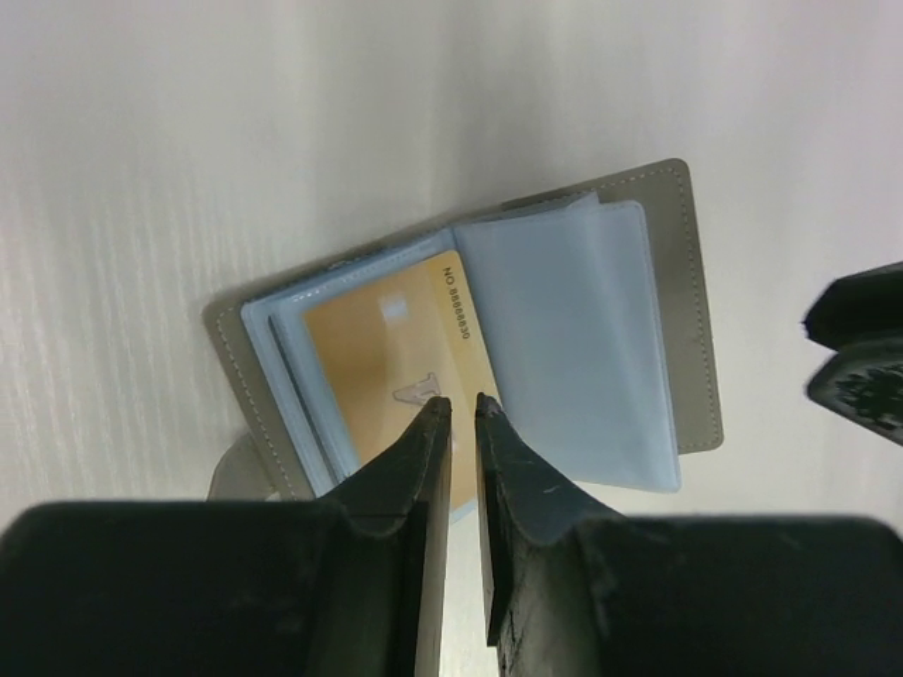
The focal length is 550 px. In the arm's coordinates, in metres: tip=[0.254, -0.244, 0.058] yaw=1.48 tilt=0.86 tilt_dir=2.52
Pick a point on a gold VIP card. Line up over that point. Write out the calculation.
Gold VIP card: pixel (400, 339)
Where the gripper would land: (404, 381)
Gap right in the picture ≈ -0.002 m
Gap up in the picture ≈ 0.015 m
Picture right, in the arm's axes = (cos(yaw), sin(yaw)) = (cos(1.48), sin(1.48)) = (0.091, 0.996)
Picture up, in the arm's axes = (-sin(yaw), cos(yaw)) = (-0.996, 0.091)
Move = gap right · picture right + gap up · picture up = -0.002 · (0.091, 0.996) + 0.015 · (-0.996, 0.091) = (-0.015, -0.001) m
Target = tip + move = (0.254, -0.244) + (-0.015, -0.001) = (0.239, -0.245) m
Length of the move = √((-0.015)² + (-0.001)²) = 0.015 m
Lined up before moving (within 0.02 m)? 0.015 < 0.02, so yes
